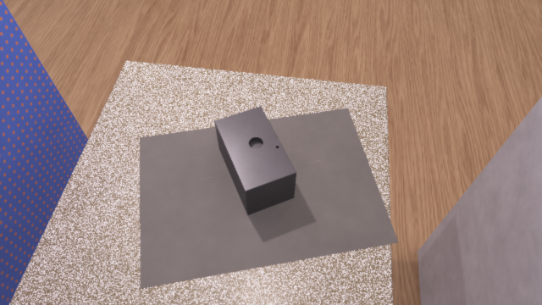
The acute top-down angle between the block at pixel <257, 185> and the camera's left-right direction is 67°.
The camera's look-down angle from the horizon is 56°.
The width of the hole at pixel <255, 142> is 2.2 cm.
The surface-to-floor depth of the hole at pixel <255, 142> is 1.1 cm.
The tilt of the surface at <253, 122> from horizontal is 0°.
